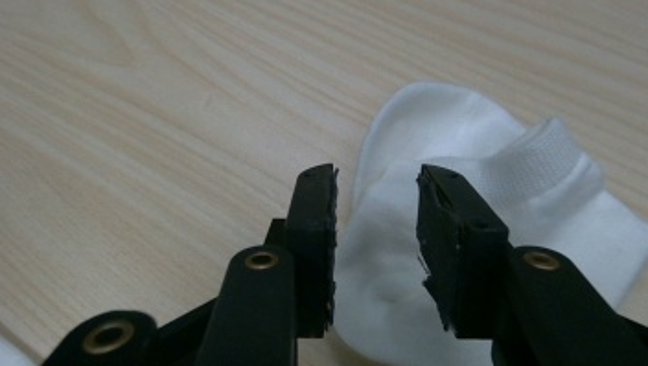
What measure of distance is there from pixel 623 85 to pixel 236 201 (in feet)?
0.56

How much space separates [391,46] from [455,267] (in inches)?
5.06

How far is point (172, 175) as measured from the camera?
0.497 ft

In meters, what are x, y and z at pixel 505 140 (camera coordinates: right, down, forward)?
(0.067, -0.016, 0.143)

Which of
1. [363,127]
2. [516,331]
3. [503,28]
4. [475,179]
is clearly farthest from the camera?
[503,28]

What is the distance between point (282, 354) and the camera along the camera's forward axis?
5.3 cm

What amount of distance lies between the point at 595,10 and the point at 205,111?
190 millimetres

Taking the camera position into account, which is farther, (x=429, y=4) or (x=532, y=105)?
(x=429, y=4)

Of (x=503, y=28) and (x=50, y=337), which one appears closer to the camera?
(x=50, y=337)

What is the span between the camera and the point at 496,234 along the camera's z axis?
2.77 inches

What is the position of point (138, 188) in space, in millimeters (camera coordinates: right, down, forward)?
(-68, 2, 149)

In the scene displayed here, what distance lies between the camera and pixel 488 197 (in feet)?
0.41

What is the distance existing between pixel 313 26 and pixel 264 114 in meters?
0.05

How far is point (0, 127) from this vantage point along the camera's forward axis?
0.16 m

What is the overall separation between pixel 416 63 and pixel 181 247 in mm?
121

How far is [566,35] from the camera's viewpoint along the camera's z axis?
17.9 cm

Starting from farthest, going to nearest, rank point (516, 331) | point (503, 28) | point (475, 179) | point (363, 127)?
point (503, 28), point (363, 127), point (475, 179), point (516, 331)

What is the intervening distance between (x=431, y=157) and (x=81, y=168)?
0.425 ft

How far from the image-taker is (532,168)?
11.6cm

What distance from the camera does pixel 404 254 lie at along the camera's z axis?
0.13m

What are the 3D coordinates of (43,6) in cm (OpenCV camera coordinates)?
(-13.1, -8.3, 18.9)

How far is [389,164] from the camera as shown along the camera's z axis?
0.445 feet
